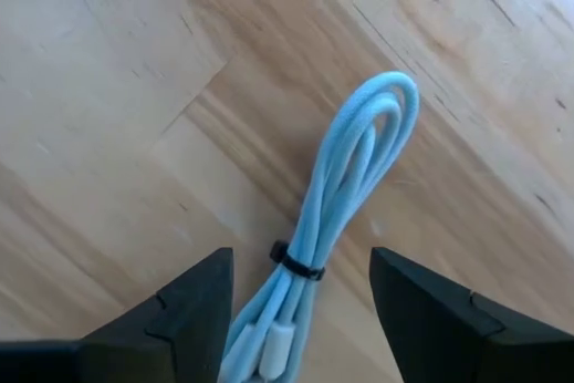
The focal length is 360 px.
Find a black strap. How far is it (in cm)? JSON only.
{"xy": [280, 256], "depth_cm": 11.2}
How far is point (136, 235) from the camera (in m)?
0.118
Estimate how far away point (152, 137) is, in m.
0.115
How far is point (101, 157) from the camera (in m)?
0.116
